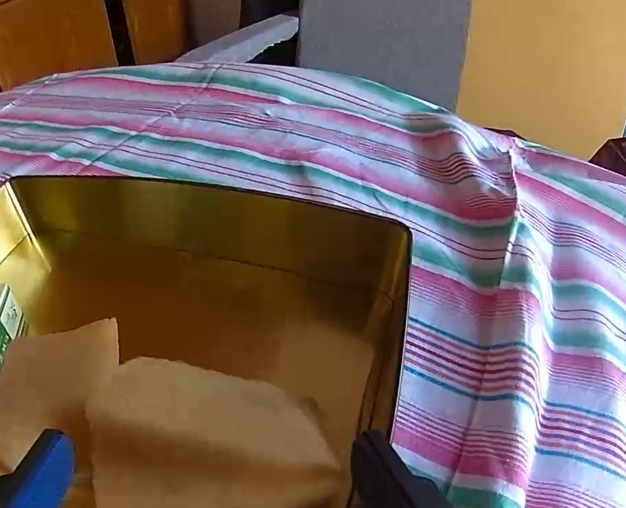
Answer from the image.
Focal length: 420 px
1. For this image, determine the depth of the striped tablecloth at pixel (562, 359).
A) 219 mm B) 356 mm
A)
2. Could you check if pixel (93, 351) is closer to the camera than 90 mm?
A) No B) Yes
A)
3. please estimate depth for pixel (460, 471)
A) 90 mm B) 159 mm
B)
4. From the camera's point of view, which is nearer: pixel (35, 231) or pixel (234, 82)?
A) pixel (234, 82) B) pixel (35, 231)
B)
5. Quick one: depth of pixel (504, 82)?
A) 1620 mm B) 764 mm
B)
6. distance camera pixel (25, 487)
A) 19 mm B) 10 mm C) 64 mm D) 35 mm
C)
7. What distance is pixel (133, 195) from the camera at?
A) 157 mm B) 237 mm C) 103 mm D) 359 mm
B)
